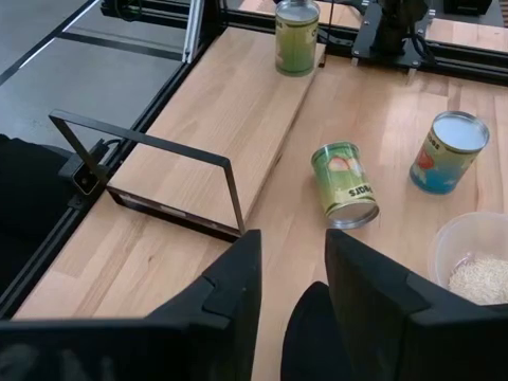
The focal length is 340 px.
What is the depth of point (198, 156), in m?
0.308
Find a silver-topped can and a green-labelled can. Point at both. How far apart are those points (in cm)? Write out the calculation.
Silver-topped can: pixel (457, 138), depth ≈ 41.7 cm
Green-labelled can: pixel (346, 194), depth ≈ 41.6 cm
Offset across the image ≈ 15.3 cm
Depth offset = 41.7 − 41.6 = 0.1 cm
Total distance = √(offset across the image² + depth offset²) = √(15.3² + 0.1²) = 15.3 cm
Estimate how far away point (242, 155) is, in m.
0.479
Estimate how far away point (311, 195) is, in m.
0.493
